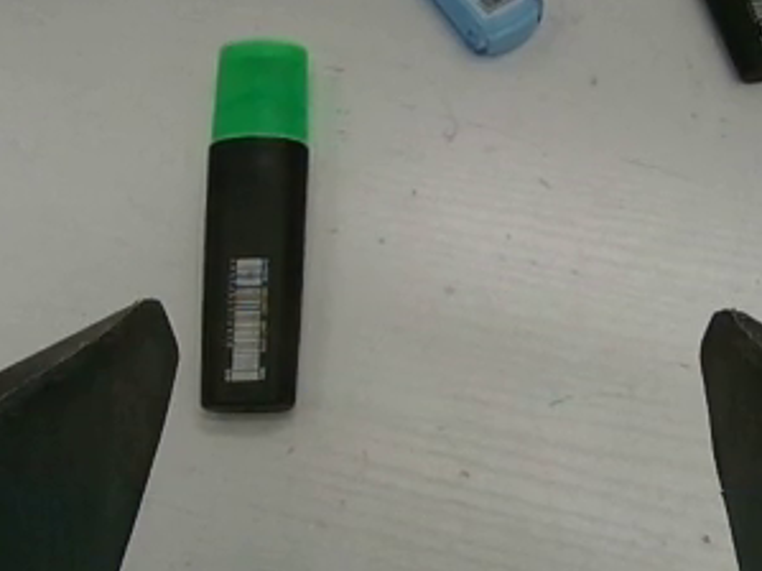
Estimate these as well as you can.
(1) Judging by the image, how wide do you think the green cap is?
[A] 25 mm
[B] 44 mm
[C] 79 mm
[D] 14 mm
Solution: [A] 25 mm
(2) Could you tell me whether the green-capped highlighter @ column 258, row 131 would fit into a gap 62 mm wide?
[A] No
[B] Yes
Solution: [B] Yes
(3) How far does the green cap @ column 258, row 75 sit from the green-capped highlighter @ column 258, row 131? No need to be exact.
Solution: 18 mm.
